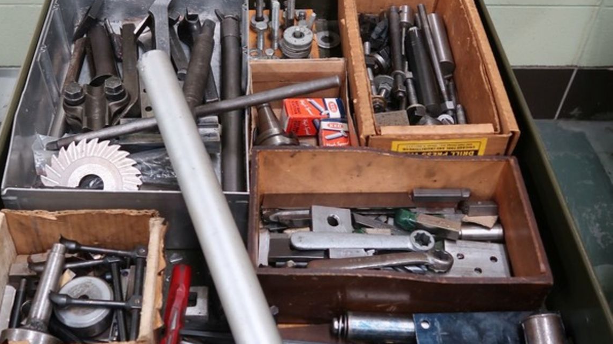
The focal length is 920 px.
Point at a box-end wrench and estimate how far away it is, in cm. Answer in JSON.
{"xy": [386, 262], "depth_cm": 80.9}
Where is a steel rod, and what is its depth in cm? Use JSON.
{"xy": [238, 287], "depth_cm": 69.9}
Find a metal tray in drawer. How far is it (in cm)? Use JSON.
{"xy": [56, 55], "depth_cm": 99.5}
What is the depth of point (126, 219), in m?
0.802
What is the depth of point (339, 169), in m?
0.859
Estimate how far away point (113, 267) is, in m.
0.821
